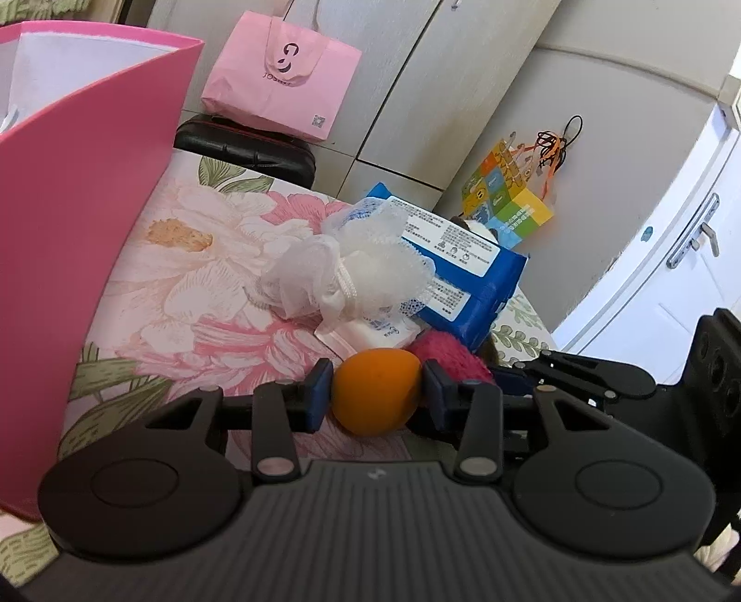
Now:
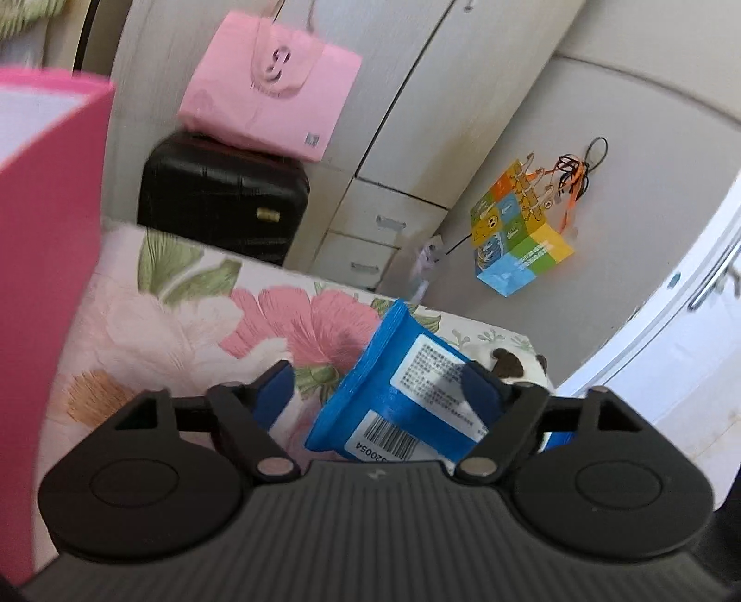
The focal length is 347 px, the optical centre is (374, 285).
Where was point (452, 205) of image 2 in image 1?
[446, 187]
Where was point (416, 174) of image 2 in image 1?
[412, 157]
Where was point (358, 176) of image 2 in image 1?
[359, 158]
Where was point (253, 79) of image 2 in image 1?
[266, 69]
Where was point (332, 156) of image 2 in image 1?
[335, 140]
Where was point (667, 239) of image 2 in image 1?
[637, 197]
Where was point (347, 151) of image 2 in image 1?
[348, 135]
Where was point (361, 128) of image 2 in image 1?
[360, 115]
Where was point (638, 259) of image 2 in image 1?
[612, 216]
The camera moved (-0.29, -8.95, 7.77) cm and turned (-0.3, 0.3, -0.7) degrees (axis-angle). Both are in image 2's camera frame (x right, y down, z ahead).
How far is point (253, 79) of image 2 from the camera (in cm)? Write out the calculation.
Match in image 1: (266, 69)
Lens distortion: too large to triangulate
Estimated depth ~ 55.2 cm
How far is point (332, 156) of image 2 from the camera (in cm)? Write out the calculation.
Match in image 1: (335, 140)
Lens distortion: too large to triangulate
Estimated depth ~ 83.9 cm
